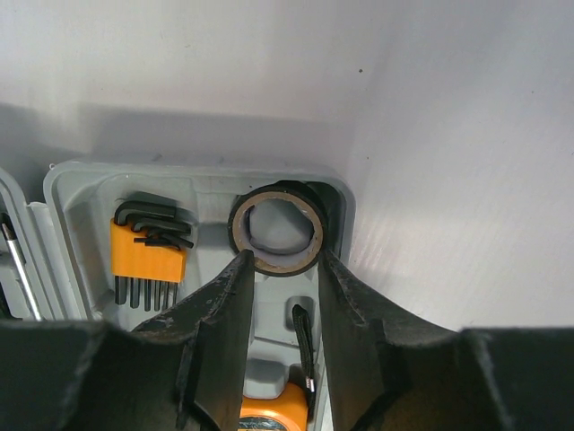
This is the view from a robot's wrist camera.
**Estimate how far from the lens the spot at (132, 272) is. (Unit: centimeters)**
About 16.2 cm.

**I'd like the distance from the camera to the spot at (134, 76). (Unit: centimeters)**
It's 13.6 cm away.

**Tell me the distance from the viewpoint to the spot at (107, 192). (Unit: centimeters)**
The depth is 15.4 cm.

**From this vantage point, how far off is the spot at (319, 33), in centimeters?**
I'd say 12.9 cm.

